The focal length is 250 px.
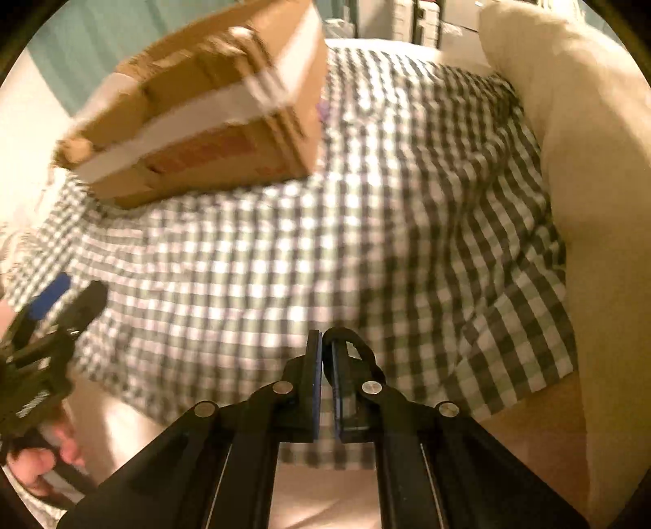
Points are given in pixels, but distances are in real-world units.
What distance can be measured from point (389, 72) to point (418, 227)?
0.226m

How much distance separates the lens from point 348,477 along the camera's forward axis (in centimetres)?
12.0

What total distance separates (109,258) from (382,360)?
0.315 meters

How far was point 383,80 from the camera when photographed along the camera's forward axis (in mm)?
227

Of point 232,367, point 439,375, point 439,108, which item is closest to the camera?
point 439,375

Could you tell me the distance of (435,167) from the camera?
196mm

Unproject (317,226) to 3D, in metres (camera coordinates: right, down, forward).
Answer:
(-0.005, -0.036, 0.191)

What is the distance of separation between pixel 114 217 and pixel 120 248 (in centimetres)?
6.4

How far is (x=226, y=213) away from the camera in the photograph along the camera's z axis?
211 millimetres

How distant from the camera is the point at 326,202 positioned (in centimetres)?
19.7

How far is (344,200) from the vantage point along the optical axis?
0.638 ft

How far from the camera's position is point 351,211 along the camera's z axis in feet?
0.623

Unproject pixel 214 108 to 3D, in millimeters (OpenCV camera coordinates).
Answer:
(-81, -121, 142)

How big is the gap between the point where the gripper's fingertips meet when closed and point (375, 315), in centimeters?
4.7

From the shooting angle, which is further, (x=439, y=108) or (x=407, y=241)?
(x=439, y=108)

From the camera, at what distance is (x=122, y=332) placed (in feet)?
0.608

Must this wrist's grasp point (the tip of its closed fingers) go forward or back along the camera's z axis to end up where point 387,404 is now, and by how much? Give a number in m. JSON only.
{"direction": "back", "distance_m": 0.060}

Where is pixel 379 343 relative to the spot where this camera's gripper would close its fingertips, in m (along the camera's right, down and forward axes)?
(0.035, 0.009, 0.026)

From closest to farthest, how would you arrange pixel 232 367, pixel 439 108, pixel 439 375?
1. pixel 439 375
2. pixel 232 367
3. pixel 439 108

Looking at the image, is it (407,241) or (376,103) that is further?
(376,103)

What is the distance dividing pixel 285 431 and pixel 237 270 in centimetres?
14.7

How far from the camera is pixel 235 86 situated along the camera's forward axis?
0.408 ft

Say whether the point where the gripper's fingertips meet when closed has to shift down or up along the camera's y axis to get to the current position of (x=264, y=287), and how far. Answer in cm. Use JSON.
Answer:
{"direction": "up", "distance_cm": 2.6}

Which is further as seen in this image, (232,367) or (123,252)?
(123,252)

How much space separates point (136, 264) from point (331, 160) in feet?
0.744

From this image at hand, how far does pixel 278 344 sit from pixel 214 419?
100mm

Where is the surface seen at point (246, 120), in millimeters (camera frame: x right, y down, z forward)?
(-59, -115, 157)
